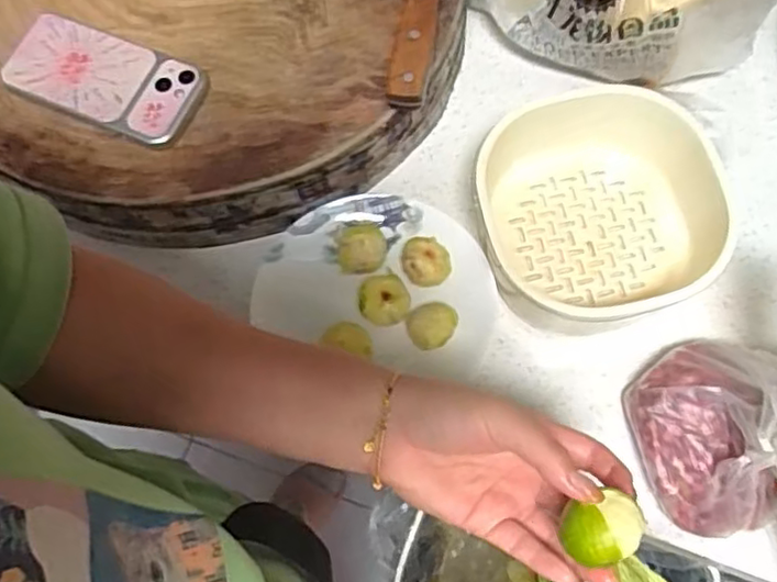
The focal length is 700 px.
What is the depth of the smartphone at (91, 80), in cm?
54.1
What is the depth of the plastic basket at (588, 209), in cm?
54.6
